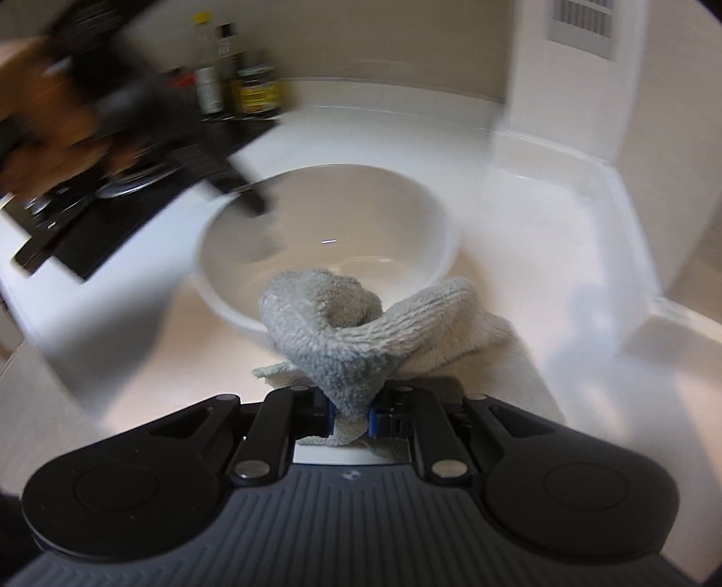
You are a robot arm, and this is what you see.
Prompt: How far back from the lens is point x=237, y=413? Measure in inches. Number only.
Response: 3.3

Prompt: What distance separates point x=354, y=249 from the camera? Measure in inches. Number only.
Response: 10.1

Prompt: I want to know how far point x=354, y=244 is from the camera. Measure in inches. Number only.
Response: 10.1

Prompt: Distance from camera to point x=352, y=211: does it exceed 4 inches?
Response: yes

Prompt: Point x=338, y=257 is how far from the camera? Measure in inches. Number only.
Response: 10.2

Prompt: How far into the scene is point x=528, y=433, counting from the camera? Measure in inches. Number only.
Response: 2.7

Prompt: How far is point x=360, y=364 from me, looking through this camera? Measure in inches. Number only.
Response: 3.8

